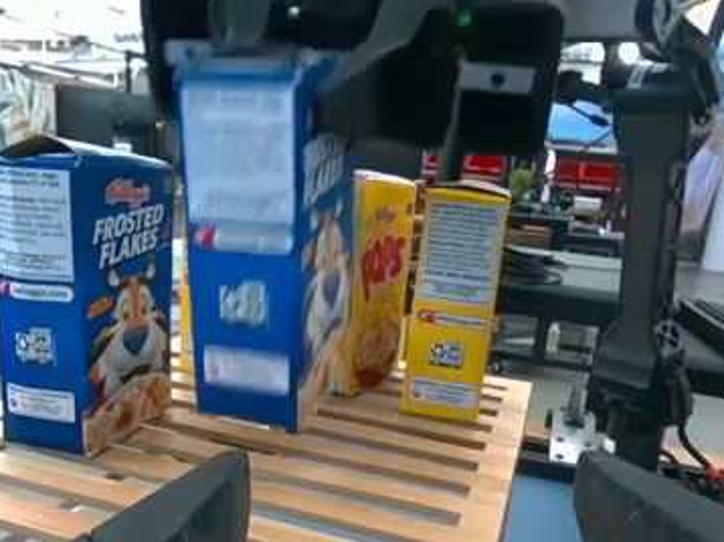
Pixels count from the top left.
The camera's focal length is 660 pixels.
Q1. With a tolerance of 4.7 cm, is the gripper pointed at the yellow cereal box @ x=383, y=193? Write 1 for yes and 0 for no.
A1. 1

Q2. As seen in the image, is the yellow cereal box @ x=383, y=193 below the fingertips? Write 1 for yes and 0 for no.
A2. 0

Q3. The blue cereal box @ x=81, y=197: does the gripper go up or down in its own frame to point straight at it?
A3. up

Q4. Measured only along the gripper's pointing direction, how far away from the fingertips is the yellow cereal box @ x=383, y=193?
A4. 27.5 cm

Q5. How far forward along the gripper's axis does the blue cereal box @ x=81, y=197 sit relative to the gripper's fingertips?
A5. 15.6 cm

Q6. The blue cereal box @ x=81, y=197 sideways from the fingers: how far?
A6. left 11.4 cm

